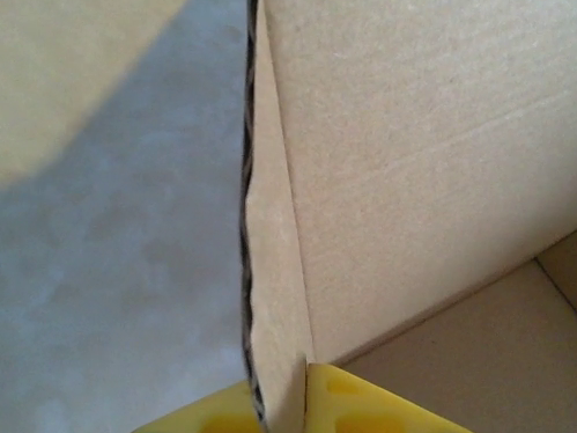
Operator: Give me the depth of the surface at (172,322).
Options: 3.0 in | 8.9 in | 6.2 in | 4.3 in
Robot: 8.9 in
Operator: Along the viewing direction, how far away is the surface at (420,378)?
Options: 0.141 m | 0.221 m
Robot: 0.221 m
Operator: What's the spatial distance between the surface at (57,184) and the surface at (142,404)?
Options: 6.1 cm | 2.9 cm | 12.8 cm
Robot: 12.8 cm
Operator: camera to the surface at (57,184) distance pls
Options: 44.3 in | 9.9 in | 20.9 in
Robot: 9.9 in
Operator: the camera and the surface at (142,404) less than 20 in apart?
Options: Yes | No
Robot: Yes
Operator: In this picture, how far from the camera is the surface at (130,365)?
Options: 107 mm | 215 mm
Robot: 215 mm
